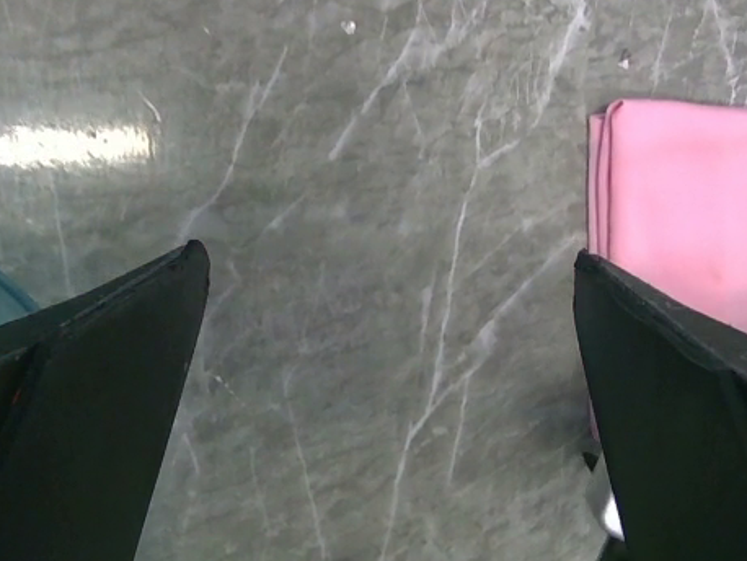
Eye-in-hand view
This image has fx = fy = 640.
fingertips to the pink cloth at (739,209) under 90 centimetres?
Yes.

